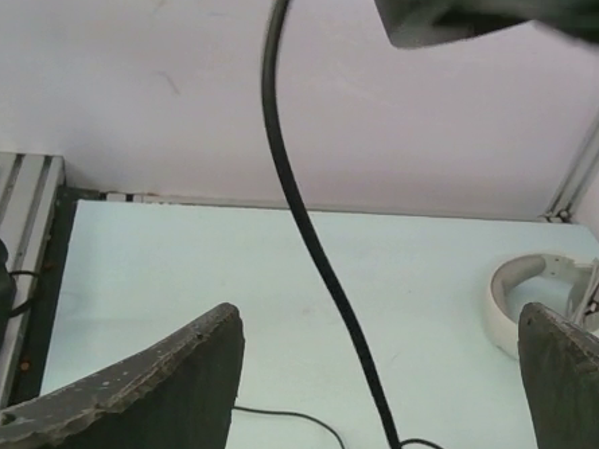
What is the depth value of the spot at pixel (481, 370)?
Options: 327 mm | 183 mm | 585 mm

585 mm

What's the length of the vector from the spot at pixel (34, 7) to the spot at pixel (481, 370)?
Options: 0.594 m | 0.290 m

0.594 m

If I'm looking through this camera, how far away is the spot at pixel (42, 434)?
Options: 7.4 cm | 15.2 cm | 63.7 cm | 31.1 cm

7.4 cm

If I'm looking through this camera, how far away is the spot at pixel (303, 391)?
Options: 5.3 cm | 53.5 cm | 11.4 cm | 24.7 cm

53.5 cm

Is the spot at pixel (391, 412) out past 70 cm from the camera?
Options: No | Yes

No

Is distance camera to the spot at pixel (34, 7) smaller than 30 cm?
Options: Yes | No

No

